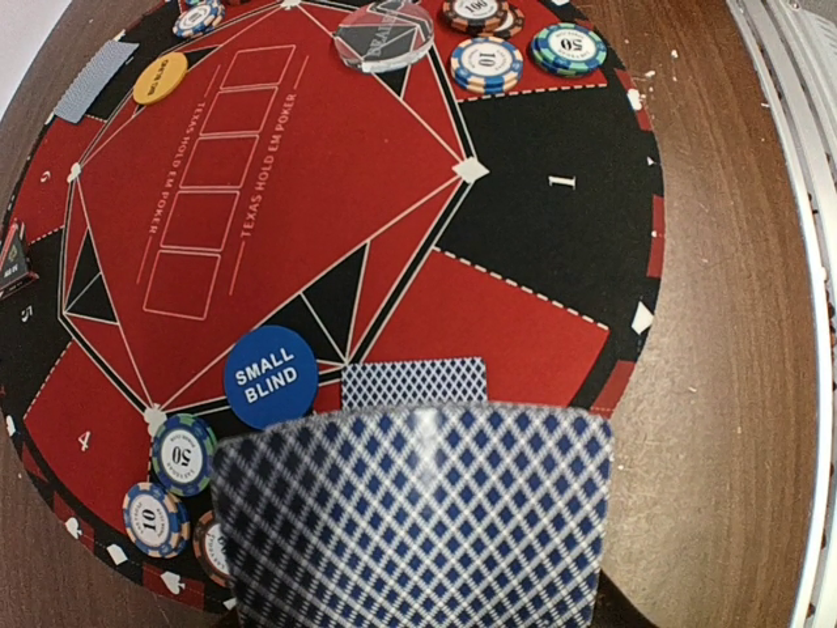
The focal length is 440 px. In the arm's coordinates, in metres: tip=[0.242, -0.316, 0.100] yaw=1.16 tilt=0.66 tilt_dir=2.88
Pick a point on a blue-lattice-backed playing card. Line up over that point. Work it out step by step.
Blue-lattice-backed playing card: pixel (419, 525)
Where the gripper would land: (434, 555)
Gap right in the picture ≈ 0.001 m
Gap up in the picture ≈ 0.015 m
Picture right, in the arm's axes = (cos(yaw), sin(yaw)) = (cos(1.16), sin(1.16)) = (0.399, 0.917)
Picture up, in the arm's axes = (-sin(yaw), cos(yaw)) = (-0.917, 0.399)
Move = gap right * picture right + gap up * picture up = 0.001 * (0.399, 0.917) + 0.015 * (-0.917, 0.399) = (-0.013, 0.007) m
Goal = tip + move = (0.242, -0.316) + (-0.013, 0.007) = (0.229, -0.309) m
Distance to move = sqrt((-0.013)^2 + 0.007^2) = 0.015 m
Lined up already (within 0.02 m)? 0.015 < 0.02, so yes
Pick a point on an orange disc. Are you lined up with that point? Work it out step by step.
Orange disc: pixel (160, 77)
Where the gripper would land: (434, 555)
Gap right in the picture ≈ -0.207 m
Gap up in the picture ≈ 0.261 m
Picture right, in the arm's axes = (cos(yaw), sin(yaw)) = (cos(1.16), sin(1.16)) = (0.399, 0.917)
Picture up, in the arm's axes = (-sin(yaw), cos(yaw)) = (-0.917, 0.399)
Move = gap right * picture right + gap up * picture up = -0.207 * (0.399, 0.917) + 0.261 * (-0.917, 0.399) = (-0.322, -0.086) m
Goal = tip + move = (0.242, -0.316) + (-0.322, -0.086) = (-0.080, -0.402) m
Distance to move = sqrt((-0.322)^2 + (-0.086)^2) = 0.333 m
Lined up (within 0.02 m)? 0.333 >= 0.02, so no
